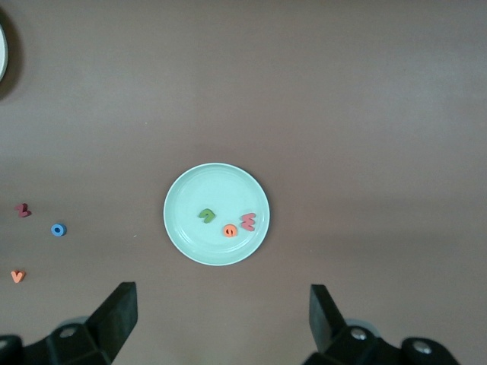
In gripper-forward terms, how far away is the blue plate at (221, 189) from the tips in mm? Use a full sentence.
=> The approach depth from the fingertips to the blue plate at (221, 189) is about 399 millimeters.
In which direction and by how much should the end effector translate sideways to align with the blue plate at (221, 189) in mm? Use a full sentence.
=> The arm's lateral step to align the jaws with the blue plate at (221, 189) is 32 millimeters left.
